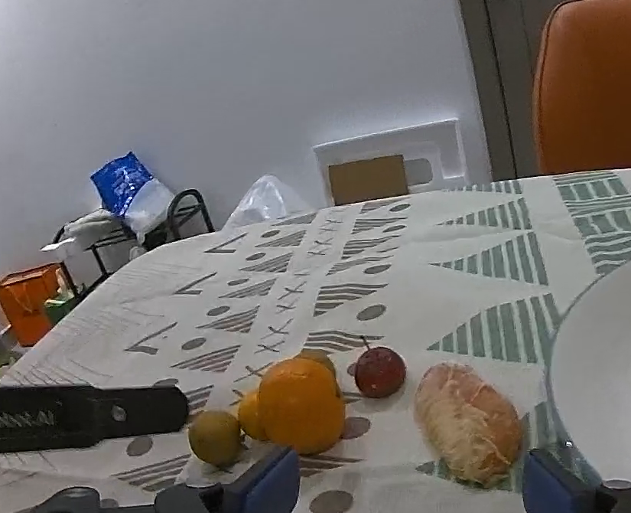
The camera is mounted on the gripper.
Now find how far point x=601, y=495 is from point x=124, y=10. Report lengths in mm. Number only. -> 2097
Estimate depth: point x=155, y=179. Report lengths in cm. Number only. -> 205.1
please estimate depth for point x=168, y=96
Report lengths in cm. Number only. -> 191.1
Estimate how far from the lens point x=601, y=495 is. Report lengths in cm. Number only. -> 8.3
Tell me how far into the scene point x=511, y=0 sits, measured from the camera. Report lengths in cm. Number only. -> 145.2
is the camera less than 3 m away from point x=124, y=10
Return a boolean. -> True
